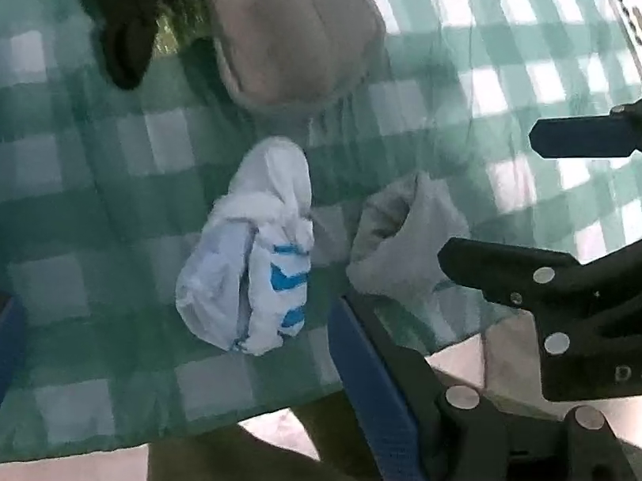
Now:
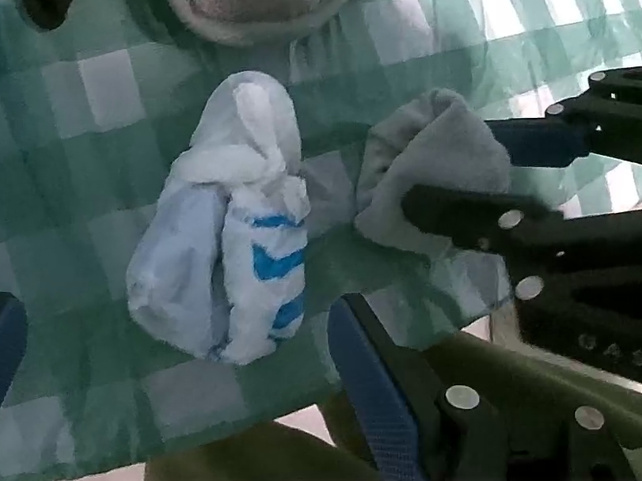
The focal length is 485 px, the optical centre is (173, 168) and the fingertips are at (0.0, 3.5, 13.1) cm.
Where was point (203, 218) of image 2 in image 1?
[236, 244]
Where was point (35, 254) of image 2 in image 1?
[100, 263]
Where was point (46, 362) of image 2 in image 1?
[100, 351]
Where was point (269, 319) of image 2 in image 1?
[279, 319]
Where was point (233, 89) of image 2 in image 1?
[263, 150]
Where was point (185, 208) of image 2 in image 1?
[224, 236]
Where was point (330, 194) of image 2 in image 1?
[331, 239]
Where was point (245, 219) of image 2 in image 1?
[266, 247]
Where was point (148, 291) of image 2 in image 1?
[193, 293]
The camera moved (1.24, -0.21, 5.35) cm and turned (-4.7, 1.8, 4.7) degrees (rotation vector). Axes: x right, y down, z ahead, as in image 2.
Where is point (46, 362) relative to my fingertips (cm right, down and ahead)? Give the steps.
Same point in image 1: (100, 351)
Lens distortion: too large to triangulate
Depth ~ 16.6 cm
Right of the camera ~ -4.7 cm
Down from the camera ~ 7.2 cm
From the fingertips = (right, down, depth) - fingertips = (-4.7, 7.2, 16.6) - (0.0, 3.5, 13.1) = (-4.7, 3.7, 3.5) cm
Between the fingers? no
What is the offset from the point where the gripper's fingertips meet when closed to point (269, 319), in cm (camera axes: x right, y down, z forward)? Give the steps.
Same point in image 1: (279, 319)
Lens distortion: small
Without the rotation = (279, 319) rotated by (4.7, -1.8, -4.7) degrees = (271, 267)
Shift in y = 267 - 319 = -52 px
Pixels from centre = 267 - 168 = 99 px
Depth = (focal length * move down - pixels from centre * move ahead) / shift = (485 * (-0.21) - 99 * 5.35) / (-52) = (-101.85 - 529.65) / (-52) = -631.5 / (-52) = 12.1 cm
Right of the camera ~ 2.5 cm
Down from the camera ~ 4.0 cm
From the fingertips = (right, down, depth) - fingertips = (2.5, 4.0, 12.1) - (0.0, 3.5, 13.1) = (2.5, 0.5, -1.0) cm
Between the fingers? maybe
